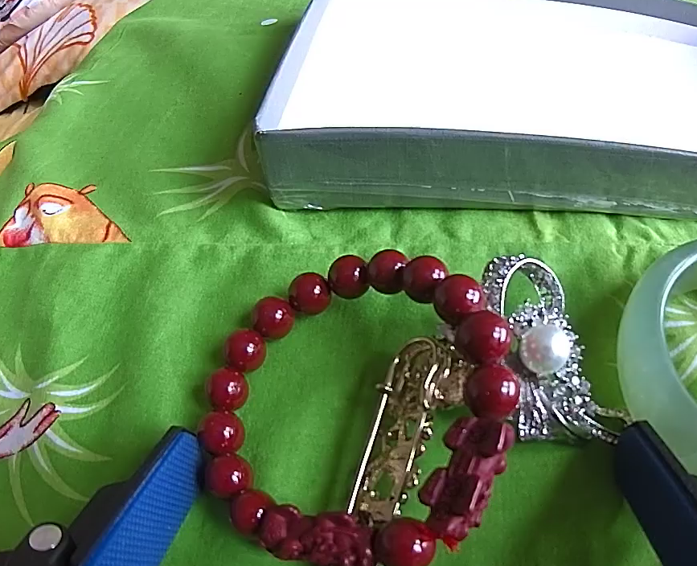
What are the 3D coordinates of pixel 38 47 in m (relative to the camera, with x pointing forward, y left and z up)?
(0.599, 0.495, 0.363)

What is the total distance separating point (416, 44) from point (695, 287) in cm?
17.7

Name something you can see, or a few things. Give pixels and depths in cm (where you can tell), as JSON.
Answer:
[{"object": "gold pin brooch", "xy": [391, 465], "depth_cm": 10.4}, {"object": "silver pearl brooch", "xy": [544, 360], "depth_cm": 10.3}, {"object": "dark red bead bracelet", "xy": [359, 408]}, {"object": "empty grey tray", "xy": [572, 167], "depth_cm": 13.6}]

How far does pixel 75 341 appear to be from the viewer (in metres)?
0.140

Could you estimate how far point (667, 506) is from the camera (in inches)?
2.88

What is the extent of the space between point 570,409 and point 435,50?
0.188 metres

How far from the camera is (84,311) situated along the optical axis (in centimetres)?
14.7

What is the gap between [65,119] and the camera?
22.8 cm

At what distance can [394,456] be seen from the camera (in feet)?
0.344

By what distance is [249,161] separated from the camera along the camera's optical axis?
0.601ft

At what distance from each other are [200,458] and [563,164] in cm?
13.0

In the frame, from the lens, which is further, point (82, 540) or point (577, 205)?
point (577, 205)

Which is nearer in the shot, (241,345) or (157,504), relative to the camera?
(157,504)

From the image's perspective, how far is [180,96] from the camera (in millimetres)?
225

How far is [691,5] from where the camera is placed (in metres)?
0.214

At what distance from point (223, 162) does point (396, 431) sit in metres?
0.126

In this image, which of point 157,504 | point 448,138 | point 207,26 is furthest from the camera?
point 207,26

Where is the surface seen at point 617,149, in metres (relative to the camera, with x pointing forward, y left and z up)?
(0.127, -0.078, 0.041)
